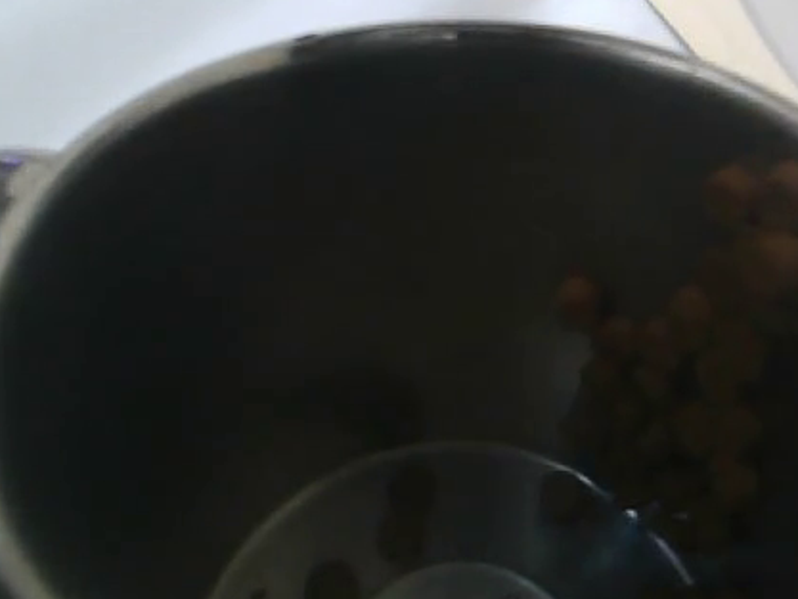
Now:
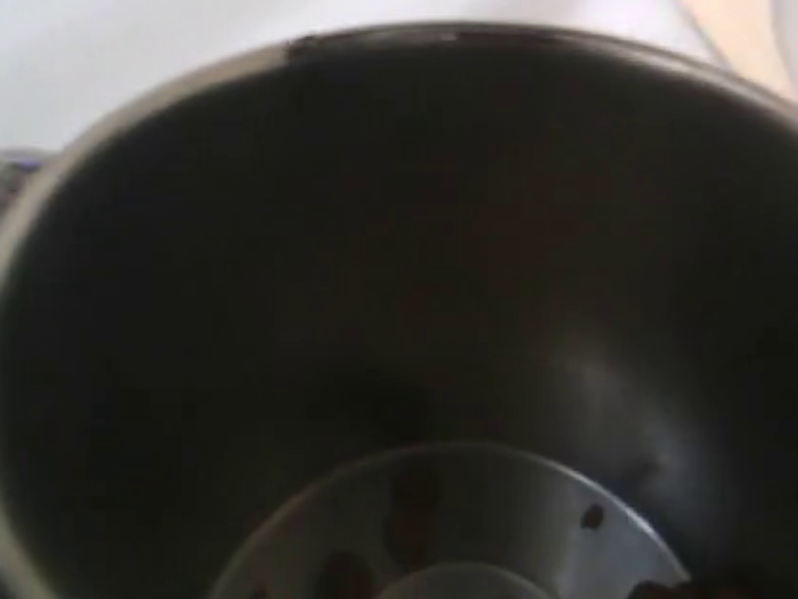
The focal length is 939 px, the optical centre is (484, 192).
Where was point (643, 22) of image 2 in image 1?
[608, 16]
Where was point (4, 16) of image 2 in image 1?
out of view
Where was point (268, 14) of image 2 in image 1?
[222, 15]
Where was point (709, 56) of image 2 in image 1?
[675, 49]
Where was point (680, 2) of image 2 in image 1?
out of view
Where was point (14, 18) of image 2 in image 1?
out of view
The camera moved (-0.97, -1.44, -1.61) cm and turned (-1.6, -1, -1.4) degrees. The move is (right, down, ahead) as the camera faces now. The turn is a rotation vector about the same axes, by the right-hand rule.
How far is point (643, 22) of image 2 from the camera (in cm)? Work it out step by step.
In image 1: (608, 16)
Lens distortion: small
Corrected for the turn = (608, 16) rotated by (1.6, 1, 1.4) degrees = (630, -8)
Disparity in y = -8 - 22 = -30 px
Pixels from centre = -8 - 192 = -200 px
Depth = (focal length · move down - pixels from centre · move ahead) / disparity = (939 · (-1.44) - (-200) · (-1.61)) / (-30) = (-1352.16 - 322) / (-30) = -1674.16 / (-30) = 55.8 cm
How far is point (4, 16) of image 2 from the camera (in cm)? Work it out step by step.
In image 1: out of view, so can't triangulate
Depth by eye ≈ 54.0 cm
